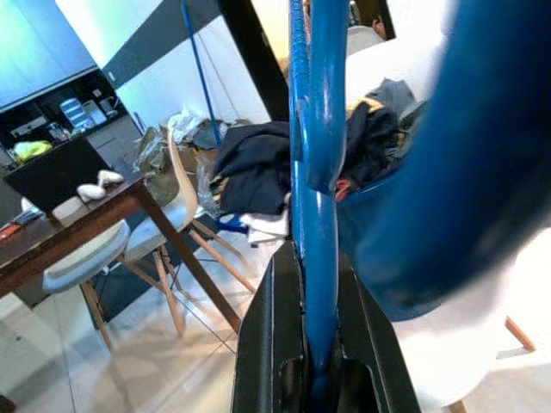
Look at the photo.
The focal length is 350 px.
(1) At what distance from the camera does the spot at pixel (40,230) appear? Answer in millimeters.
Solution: 1104 mm
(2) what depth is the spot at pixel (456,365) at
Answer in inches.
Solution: 19.9 in
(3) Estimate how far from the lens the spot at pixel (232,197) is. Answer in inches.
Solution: 22.1 in
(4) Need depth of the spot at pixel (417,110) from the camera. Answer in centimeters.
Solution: 55.6 cm
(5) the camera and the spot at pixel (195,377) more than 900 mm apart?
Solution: yes
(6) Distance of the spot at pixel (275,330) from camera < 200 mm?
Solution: yes
